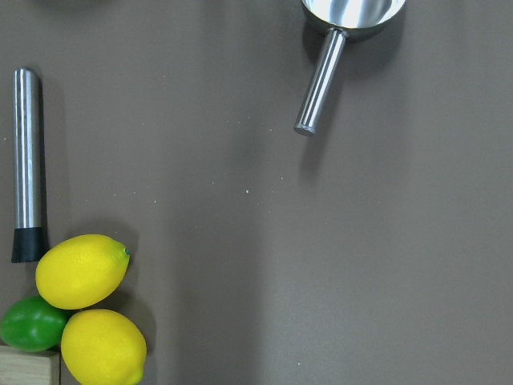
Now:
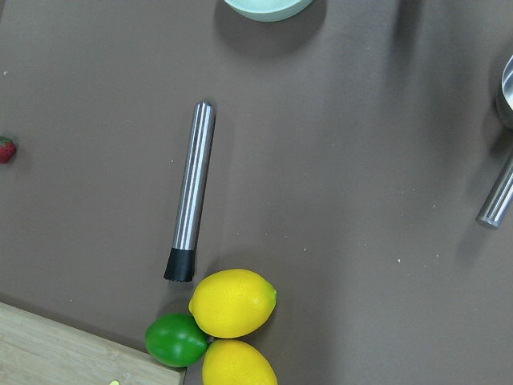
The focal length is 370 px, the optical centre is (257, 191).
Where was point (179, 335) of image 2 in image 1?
[32, 317]
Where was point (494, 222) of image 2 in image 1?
[308, 127]
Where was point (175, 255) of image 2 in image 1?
[20, 235]
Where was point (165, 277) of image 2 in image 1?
[12, 260]
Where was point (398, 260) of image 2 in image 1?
[246, 191]
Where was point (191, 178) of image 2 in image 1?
[22, 151]
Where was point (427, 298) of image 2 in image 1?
[280, 223]
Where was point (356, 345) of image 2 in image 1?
[222, 285]
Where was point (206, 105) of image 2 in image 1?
[24, 70]
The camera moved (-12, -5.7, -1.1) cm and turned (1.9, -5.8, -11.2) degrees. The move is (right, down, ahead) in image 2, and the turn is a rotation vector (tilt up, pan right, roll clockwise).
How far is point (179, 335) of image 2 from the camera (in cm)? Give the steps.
Same point in image 1: (32, 317)
Lens distortion: small
Corrected for the turn = (32, 317) rotated by (-1.9, 5.8, 11.2) degrees = (59, 283)
Parallax in x = 59 - 179 = -120 px
Pixels from centre = 59 - 257 = -198 px
Depth = (focal length * move right - pixels from centre * move ahead) / parallax = (370 * (-12) - (-198) * (-1.1)) / (-120) = (-4440 - 217.8) / (-120) = -4657.8 / (-120) = 38.8 cm
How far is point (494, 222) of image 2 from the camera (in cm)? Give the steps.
Same point in image 1: (308, 127)
Lens distortion: small
Corrected for the turn = (308, 127) rotated by (-1.9, 5.8, 11.2) degrees = (357, 153)
Parallax in x = 357 - 494 = -137 px
Pixels from centre = 357 - 257 = 100 px
Depth = (focal length * move right - pixels from centre * move ahead) / parallax = (370 * (-12) - 100 * (-1.1)) / (-137) = (-4440 - (-110)) / (-137) = -4330 / (-137) = 31.6 cm
